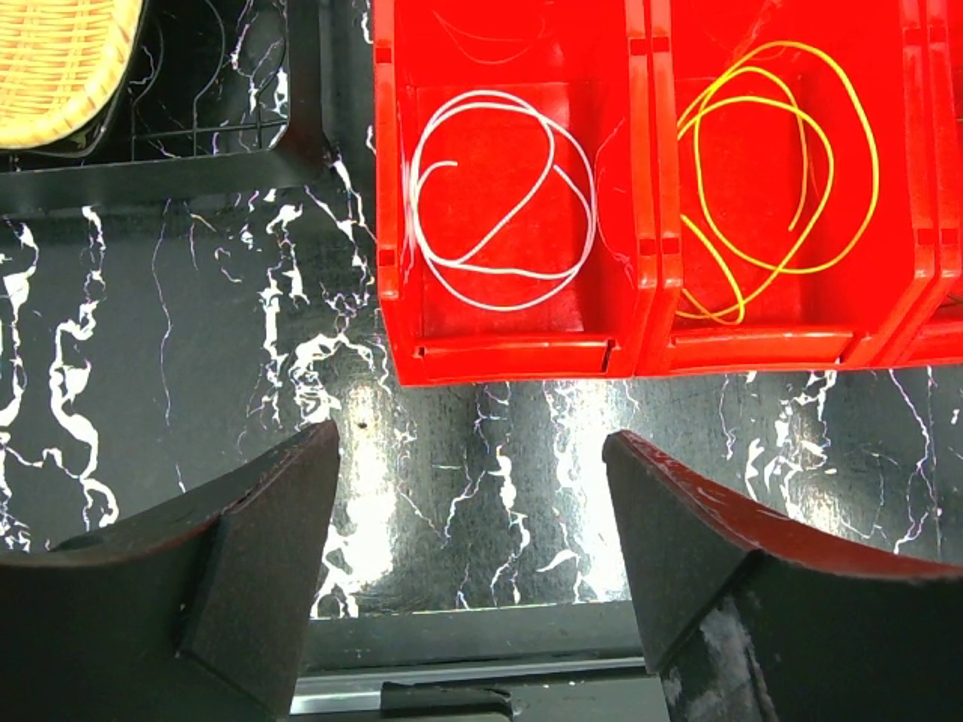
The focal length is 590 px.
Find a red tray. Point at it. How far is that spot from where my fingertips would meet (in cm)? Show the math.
Where the fingertips would meet: pixel (476, 442), depth ≈ 14.9 cm
Red tray: pixel (574, 56), depth ≈ 29.9 cm
Ahead = object depth - fingertip depth = 29.9 - 14.9 = 15.0 cm
Right of the fingertips ≈ 4.8 cm
Down from the fingertips ≈ -17.9 cm
Distance = √(ahead² + right² + down²) = √(15.0² + 4.8² + (-17.9)²) = 23.8 cm
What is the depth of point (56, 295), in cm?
32.9
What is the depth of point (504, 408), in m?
0.329
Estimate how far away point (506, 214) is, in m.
0.326
